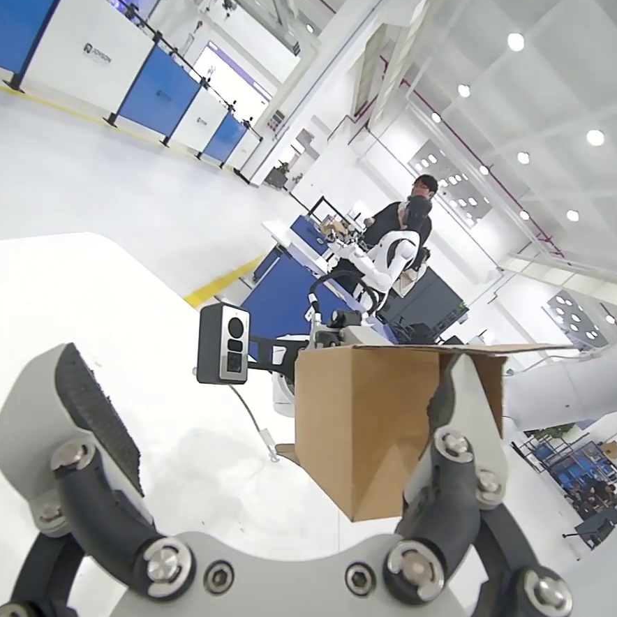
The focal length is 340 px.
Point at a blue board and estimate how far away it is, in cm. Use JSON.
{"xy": [164, 91], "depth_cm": 374.2}
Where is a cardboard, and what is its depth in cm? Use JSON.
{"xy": [363, 428], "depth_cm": 15.4}
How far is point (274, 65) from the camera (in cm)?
526.9
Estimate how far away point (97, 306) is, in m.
0.505
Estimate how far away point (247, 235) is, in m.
4.282
